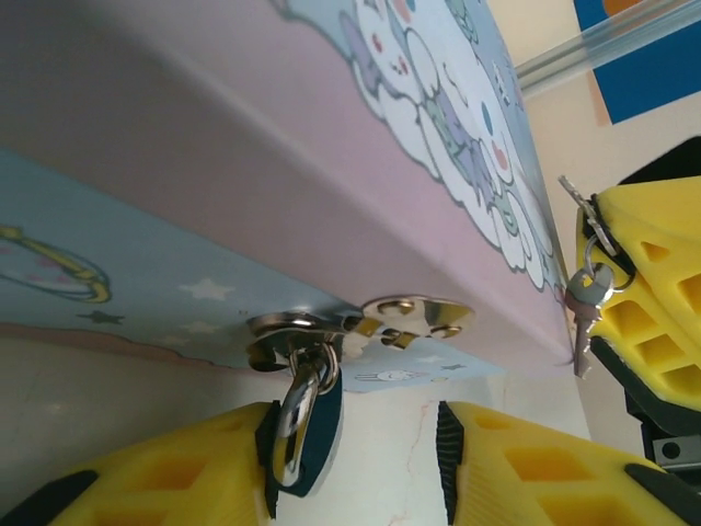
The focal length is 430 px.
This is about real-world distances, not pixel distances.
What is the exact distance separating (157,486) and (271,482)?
25mm

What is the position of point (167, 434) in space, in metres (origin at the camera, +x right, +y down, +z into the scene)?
(-0.033, 0.031, 0.075)

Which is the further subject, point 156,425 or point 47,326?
point 156,425

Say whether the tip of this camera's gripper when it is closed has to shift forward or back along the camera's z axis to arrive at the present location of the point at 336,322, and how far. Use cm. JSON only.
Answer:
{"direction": "back", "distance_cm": 2.8}

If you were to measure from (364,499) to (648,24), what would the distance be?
724 millimetres

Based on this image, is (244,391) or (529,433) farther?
(244,391)

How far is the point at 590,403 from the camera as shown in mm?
535

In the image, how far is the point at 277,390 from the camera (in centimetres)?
12.2

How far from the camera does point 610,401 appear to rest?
52.3 centimetres

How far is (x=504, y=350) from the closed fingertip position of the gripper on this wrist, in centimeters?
3.4

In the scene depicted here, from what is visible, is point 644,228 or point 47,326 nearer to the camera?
point 47,326

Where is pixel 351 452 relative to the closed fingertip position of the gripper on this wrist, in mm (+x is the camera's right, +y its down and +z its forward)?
(-2, 28, 47)

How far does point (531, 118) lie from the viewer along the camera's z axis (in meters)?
0.673

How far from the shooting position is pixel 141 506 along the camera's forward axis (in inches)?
2.33

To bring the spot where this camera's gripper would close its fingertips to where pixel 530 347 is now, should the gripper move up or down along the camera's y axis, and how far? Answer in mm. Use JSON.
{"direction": "up", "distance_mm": 18}

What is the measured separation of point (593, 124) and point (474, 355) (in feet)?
2.160

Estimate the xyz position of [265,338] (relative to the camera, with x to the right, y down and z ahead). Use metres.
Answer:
(-0.014, 0.013, 0.071)

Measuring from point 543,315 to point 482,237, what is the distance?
32 millimetres

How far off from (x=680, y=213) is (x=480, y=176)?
65 mm

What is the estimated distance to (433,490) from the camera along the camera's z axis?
0.176m

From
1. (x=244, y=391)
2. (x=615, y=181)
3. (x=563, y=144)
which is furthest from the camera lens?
(x=563, y=144)

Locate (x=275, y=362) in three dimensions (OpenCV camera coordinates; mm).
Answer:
(-14, 19, 81)

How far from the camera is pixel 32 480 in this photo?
0.072 metres

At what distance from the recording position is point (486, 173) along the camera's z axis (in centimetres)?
7.5

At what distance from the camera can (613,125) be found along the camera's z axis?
0.601 m

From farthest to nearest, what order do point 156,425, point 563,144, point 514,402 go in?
point 563,144
point 514,402
point 156,425

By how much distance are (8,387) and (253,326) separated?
0.146 feet
